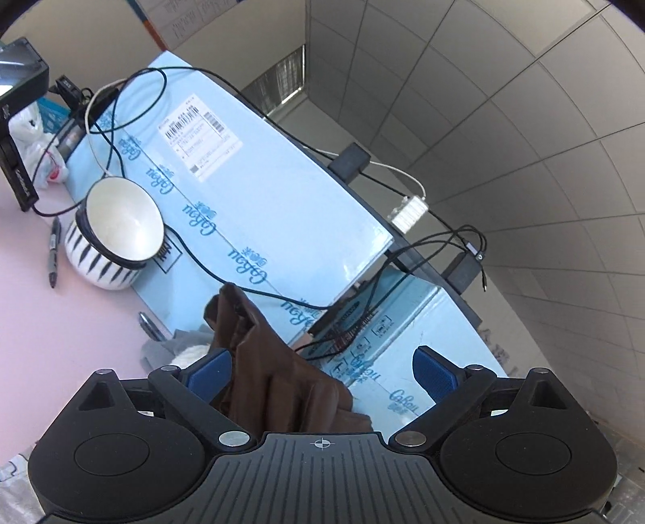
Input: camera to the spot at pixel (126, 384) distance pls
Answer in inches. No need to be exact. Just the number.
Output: 3
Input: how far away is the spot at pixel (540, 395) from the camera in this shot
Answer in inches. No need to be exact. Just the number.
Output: 3
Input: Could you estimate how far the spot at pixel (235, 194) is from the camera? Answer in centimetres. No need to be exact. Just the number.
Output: 37
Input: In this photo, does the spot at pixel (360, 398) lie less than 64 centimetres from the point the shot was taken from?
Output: yes
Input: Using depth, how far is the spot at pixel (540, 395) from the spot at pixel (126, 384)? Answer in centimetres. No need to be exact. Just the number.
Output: 14
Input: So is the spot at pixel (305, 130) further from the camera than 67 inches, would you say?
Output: yes
